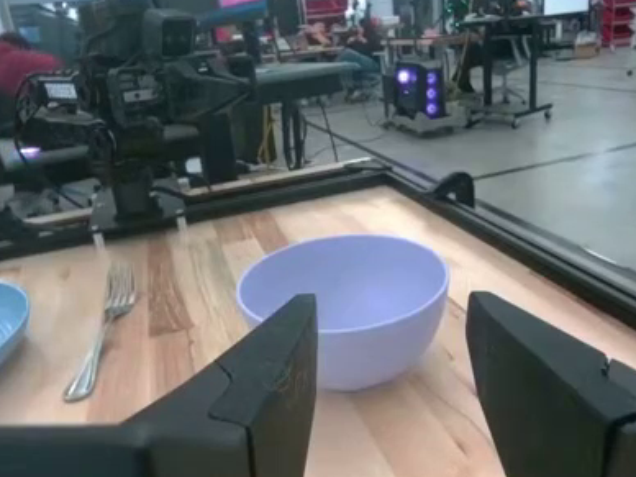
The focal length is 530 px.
Prompt: The spot at (x=492, y=20) to the spot at (x=471, y=261), how far? Measure in mm.
Response: approximately 4468 millimeters

Prompt: The spot at (x=513, y=112) to the spot at (x=584, y=148), how far? Measure in mm.
Response: approximately 1036 millimeters

Prompt: The spot at (x=182, y=248) to the spot at (x=423, y=445), how far? Measure in mm.
Response: approximately 430 millimeters

Prompt: Between the spot at (x=584, y=148) and the spot at (x=164, y=271), which is nearer the lens?
Response: the spot at (x=164, y=271)

Prompt: What distance separates the spot at (x=492, y=20) from the camera? Measure in mm.
Response: approximately 4379 millimeters

Prompt: In this picture, how far from the camera is the spot at (x=182, y=248)? Measure in mm.
Response: approximately 667 millimeters

Prompt: closer one? the spot at (x=513, y=112) / the spot at (x=423, y=445)
Response: the spot at (x=423, y=445)

Prompt: What's the distance to the spot at (x=471, y=261) from the camera position? Measure in mm.
Response: approximately 546 millimeters

